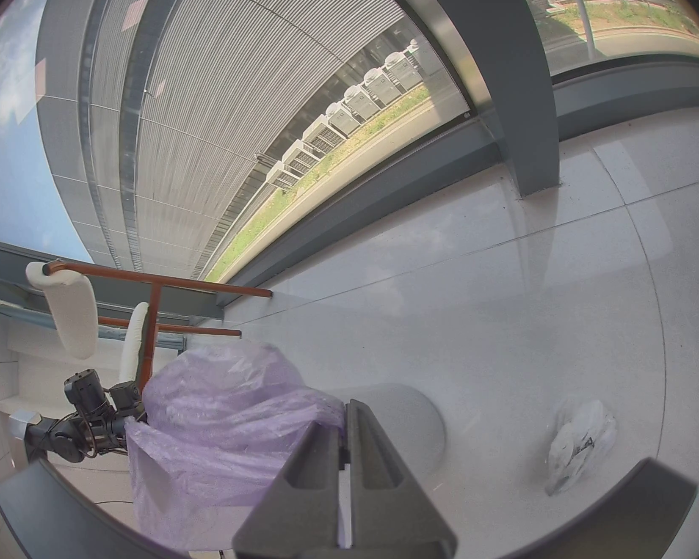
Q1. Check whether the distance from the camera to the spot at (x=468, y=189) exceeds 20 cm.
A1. Yep.

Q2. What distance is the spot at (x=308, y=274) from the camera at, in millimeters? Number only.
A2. 624

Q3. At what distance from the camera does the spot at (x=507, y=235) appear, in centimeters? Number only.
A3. 28.6

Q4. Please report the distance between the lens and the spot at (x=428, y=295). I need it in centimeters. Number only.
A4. 36.0

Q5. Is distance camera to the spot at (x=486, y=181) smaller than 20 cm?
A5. Nope.

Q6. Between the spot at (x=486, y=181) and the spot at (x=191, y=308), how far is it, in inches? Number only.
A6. 54.6

